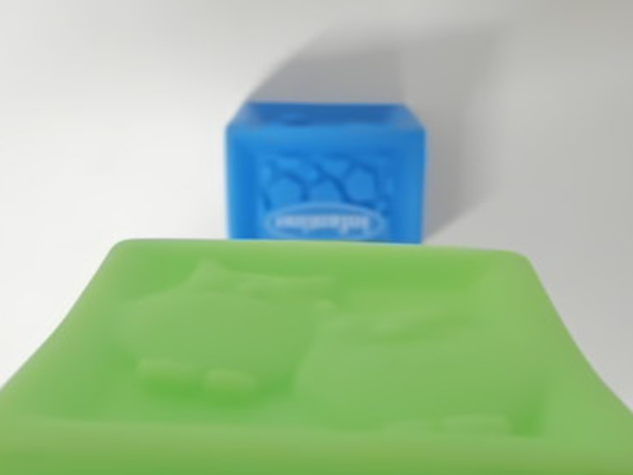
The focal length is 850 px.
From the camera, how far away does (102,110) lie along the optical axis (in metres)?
0.274

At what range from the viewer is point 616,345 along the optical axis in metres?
0.294

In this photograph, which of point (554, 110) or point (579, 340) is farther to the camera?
point (579, 340)

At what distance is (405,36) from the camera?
0.877ft

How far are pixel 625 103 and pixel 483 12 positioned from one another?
5.4cm

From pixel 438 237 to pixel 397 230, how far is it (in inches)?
2.14

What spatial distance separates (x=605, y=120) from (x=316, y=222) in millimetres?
106

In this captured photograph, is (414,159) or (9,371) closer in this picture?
(414,159)

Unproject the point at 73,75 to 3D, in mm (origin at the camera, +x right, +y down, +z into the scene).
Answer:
(-76, -51, 272)

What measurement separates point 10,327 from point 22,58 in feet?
0.297

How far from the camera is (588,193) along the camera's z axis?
0.280 metres

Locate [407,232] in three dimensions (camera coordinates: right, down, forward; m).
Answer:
(0.025, -0.001, 0.233)

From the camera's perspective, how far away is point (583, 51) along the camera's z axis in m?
0.268

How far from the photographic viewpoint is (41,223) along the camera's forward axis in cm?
28.4

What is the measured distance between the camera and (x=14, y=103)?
27.4 cm

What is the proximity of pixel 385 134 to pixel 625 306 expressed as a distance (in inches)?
4.64

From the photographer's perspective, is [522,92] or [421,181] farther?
[522,92]

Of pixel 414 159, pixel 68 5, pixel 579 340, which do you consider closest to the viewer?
pixel 414 159

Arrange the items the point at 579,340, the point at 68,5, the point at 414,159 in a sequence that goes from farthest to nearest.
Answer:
the point at 579,340
the point at 68,5
the point at 414,159

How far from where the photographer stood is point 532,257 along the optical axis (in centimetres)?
28.6

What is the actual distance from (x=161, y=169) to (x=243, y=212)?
57 millimetres

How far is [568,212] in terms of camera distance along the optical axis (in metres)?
0.281

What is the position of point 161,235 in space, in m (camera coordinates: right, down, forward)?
(-0.052, -0.001, 0.285)
